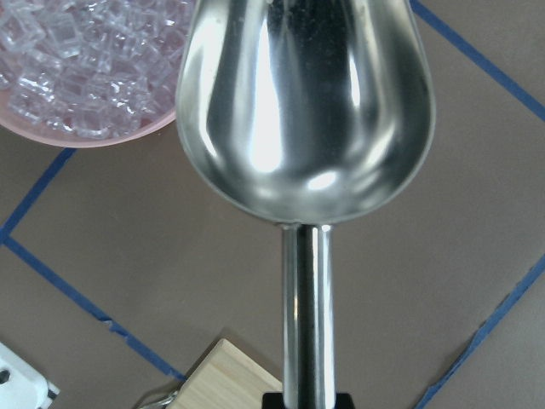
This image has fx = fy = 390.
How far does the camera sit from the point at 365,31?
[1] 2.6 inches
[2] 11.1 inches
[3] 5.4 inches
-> 3
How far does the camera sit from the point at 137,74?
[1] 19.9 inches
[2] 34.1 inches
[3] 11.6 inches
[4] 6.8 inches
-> 3
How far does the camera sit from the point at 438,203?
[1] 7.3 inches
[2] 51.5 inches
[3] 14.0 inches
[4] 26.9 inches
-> 3
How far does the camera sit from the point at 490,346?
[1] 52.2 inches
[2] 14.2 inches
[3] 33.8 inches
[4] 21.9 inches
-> 2
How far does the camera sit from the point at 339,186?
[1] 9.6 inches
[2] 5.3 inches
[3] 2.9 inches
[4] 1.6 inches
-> 2
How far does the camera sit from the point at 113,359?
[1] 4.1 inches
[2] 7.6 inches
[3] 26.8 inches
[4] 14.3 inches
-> 4
